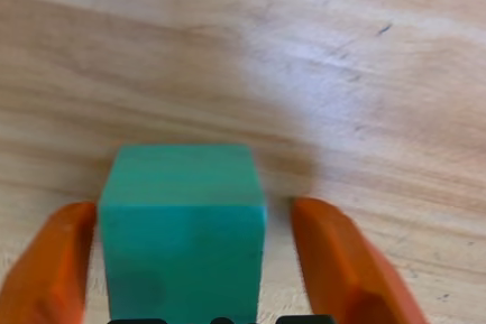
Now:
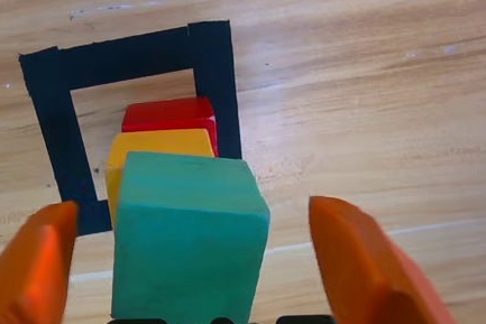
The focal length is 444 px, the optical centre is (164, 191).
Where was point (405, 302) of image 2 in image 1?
on the gripper
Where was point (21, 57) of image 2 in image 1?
out of view
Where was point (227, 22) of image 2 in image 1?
out of view
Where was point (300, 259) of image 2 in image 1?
out of view
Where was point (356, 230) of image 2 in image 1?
on the gripper
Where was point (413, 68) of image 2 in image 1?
out of view
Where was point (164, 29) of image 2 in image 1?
out of view
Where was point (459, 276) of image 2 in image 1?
out of view
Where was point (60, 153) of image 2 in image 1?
out of view
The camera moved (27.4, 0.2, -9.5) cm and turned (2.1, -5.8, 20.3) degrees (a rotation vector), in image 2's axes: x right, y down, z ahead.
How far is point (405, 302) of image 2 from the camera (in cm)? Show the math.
Match in image 1: it moves with the camera, so can't triangulate
Depth by eye: about 9.3 cm
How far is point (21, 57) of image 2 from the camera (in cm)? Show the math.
Match in image 1: out of view, so can't triangulate
Depth by eye: about 21.3 cm
